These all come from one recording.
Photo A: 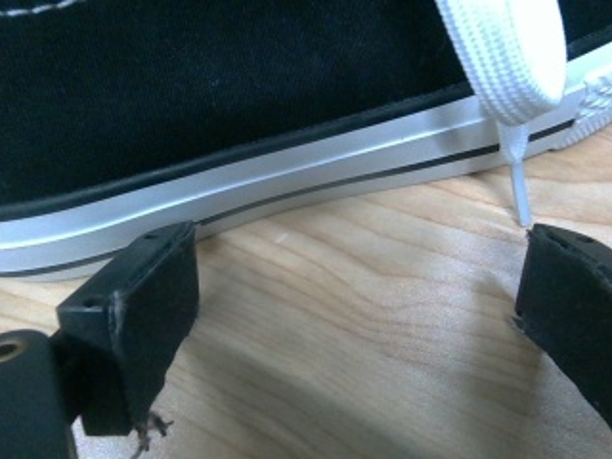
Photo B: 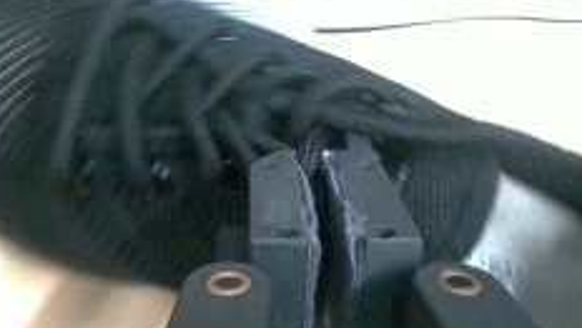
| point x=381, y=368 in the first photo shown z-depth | 10 cm |
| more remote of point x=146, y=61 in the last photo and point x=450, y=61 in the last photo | point x=450, y=61 in the last photo |
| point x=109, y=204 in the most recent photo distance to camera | 15 cm |
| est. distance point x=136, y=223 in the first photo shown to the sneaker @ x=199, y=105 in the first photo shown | 3 cm |
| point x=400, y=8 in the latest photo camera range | 22 cm |
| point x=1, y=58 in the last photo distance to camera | 16 cm |
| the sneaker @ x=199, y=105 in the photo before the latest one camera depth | 8 cm |
